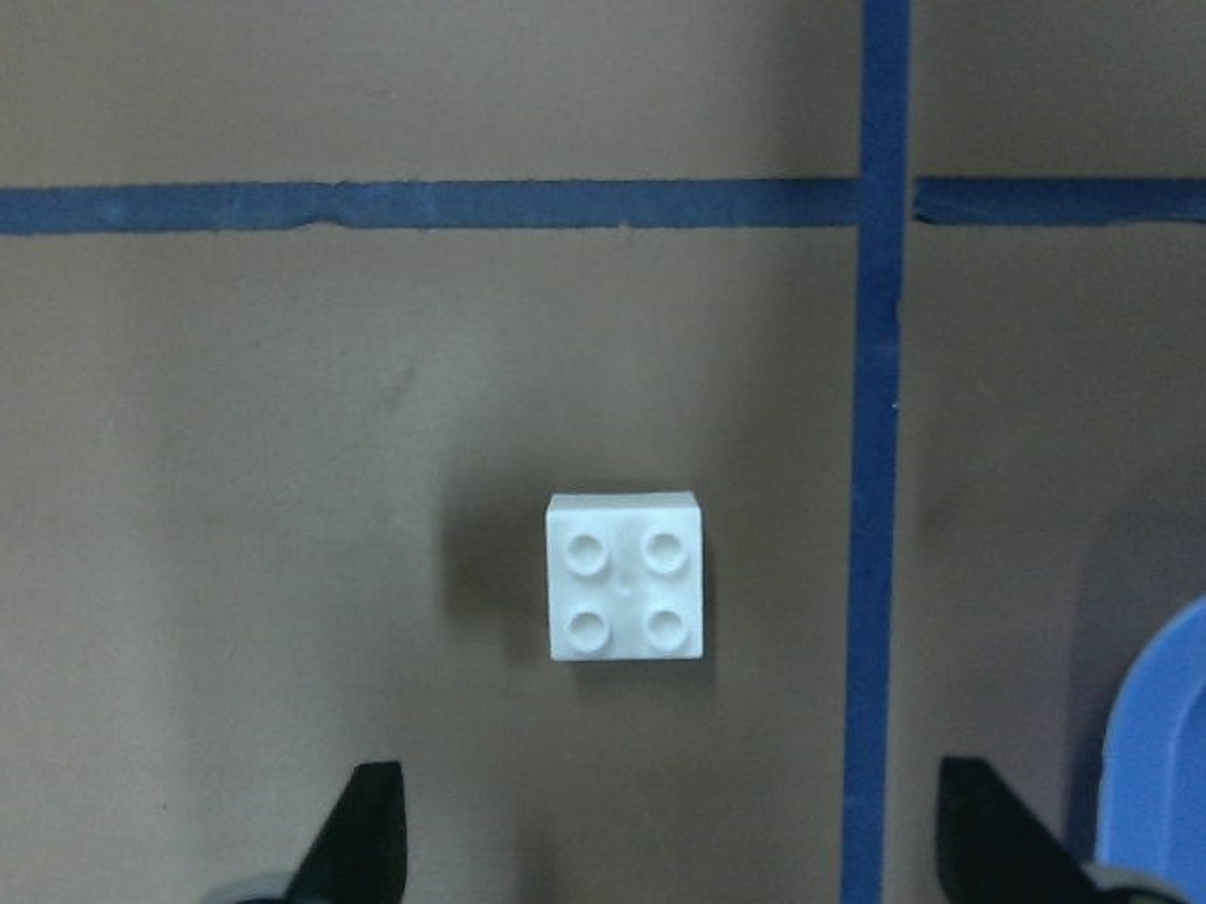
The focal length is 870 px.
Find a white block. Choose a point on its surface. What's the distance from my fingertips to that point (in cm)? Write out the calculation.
Where the fingertips would meet: pixel (675, 768), depth ≈ 16.0 cm
White block: pixel (626, 550), depth ≈ 17.8 cm
Ahead = object depth - fingertip depth = 17.8 - 16.0 = 1.8 cm
Right of the fingertips ≈ -0.9 cm
Down from the fingertips ≈ -3.8 cm
Distance = √(ahead² + right² + down²) = √(1.8² + (-0.9)² + (-3.8)²) = 4.3 cm
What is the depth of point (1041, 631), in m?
0.195
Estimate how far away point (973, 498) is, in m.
0.193
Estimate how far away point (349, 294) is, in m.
0.190
